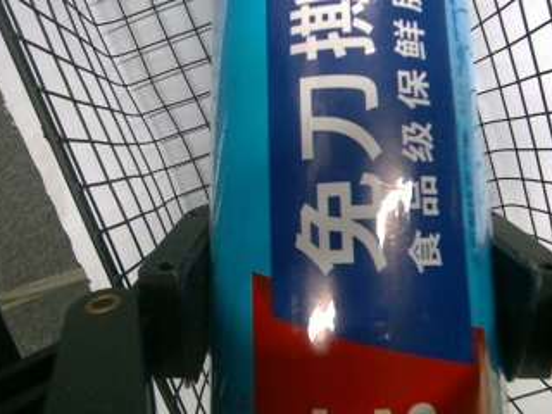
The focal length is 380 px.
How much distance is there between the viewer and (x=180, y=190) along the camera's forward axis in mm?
187

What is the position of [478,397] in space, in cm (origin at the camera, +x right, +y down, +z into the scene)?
(3.2, 3.0, 5.7)

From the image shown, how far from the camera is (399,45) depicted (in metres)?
0.06

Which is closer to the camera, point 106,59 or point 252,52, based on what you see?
point 252,52

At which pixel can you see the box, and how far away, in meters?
[347,173], 0.059 meters

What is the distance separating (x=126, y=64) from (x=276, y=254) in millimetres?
155

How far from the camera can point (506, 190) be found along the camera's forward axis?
183mm

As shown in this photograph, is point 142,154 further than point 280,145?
Yes

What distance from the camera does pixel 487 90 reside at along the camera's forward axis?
178mm

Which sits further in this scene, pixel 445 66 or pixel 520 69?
pixel 520 69

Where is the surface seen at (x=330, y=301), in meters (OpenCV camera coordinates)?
(0.009, 0.015, 0.058)

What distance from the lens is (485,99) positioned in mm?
180

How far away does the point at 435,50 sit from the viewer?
0.06 meters

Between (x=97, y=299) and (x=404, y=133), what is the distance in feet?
0.20

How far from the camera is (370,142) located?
6.0cm

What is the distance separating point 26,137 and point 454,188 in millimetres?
186

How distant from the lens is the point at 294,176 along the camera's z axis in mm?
61

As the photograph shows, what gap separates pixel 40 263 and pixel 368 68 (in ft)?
2.96
